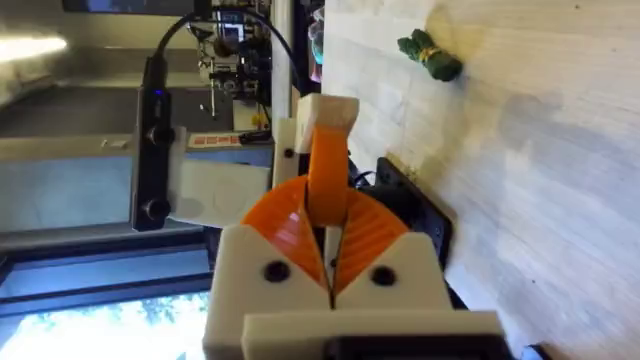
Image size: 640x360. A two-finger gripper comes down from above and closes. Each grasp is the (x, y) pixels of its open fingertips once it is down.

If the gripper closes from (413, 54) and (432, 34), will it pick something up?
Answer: Yes

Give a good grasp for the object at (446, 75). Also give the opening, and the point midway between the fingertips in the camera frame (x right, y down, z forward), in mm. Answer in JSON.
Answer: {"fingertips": [[427, 77], [441, 28]], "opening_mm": 54, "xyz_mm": [119, -132, 397]}

